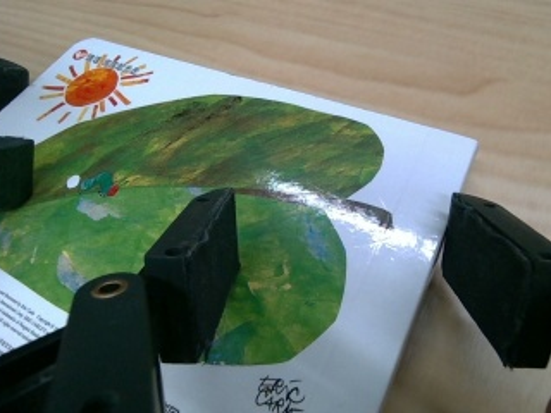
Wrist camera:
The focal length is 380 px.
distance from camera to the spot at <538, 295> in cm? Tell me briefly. It's roughly 6.1 cm from the lens.
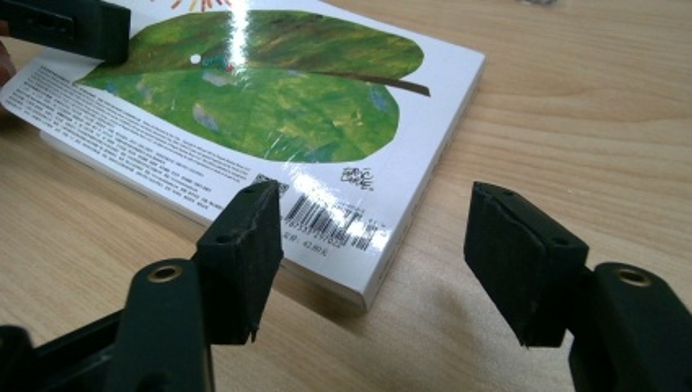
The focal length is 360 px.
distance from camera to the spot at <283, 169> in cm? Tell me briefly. It's roughly 13.4 cm from the lens.
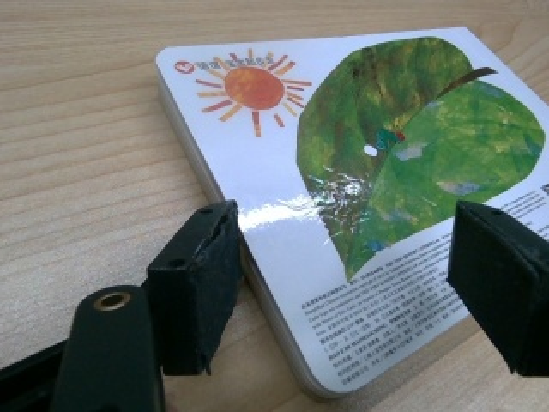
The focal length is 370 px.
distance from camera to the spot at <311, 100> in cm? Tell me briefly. It's roughly 14.0 cm from the lens.
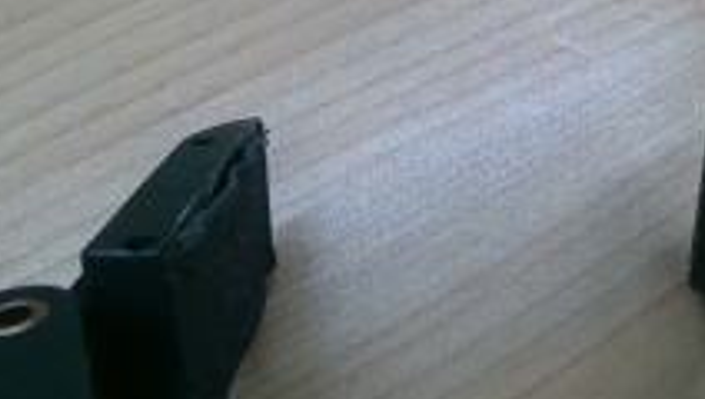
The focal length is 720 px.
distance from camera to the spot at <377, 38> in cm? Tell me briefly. It's roughly 12.4 cm from the lens.
